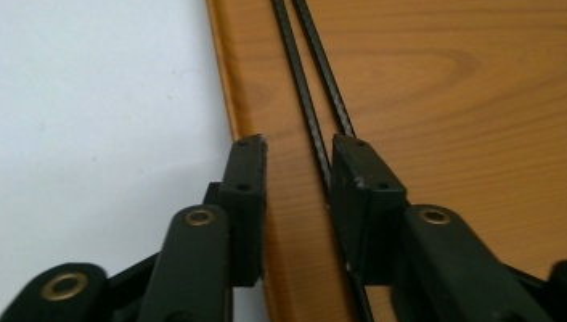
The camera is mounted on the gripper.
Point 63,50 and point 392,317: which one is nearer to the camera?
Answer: point 392,317
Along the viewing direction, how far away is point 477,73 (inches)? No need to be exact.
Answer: approx. 6 in
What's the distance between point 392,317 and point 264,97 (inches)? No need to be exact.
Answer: approx. 4 in
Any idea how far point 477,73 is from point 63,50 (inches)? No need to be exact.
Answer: approx. 7 in
